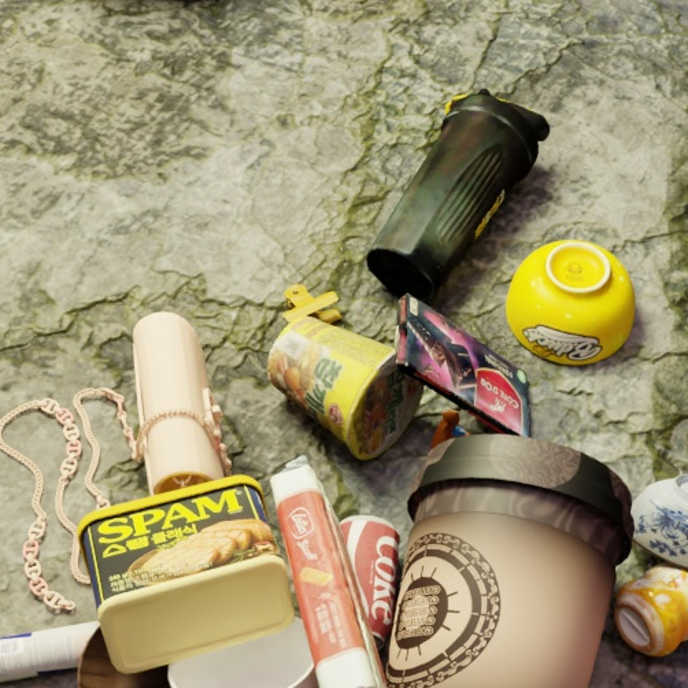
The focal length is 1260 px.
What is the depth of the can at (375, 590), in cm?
96.9
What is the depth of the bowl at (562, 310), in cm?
112.5
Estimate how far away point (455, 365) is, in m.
1.036
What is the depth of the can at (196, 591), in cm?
89.3
